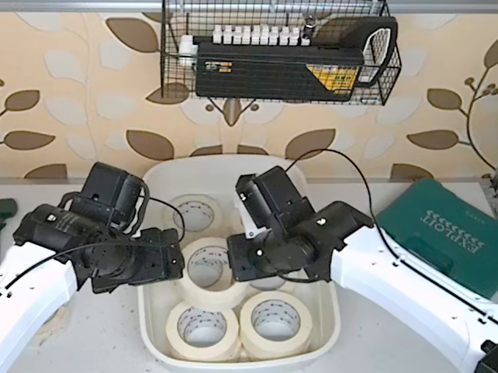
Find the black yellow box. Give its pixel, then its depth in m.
(334, 62), 0.847 m
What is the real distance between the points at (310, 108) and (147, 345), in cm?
57.6
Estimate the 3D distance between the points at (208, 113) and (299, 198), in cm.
50.0
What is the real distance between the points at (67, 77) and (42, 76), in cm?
4.6
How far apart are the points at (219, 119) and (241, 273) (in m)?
0.46
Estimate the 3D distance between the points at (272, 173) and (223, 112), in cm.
48.4
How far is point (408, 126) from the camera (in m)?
1.15
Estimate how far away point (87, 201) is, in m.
0.62
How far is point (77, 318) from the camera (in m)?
1.02
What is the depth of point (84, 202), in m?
0.62
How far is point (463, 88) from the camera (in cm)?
109.2
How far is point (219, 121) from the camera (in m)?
1.15
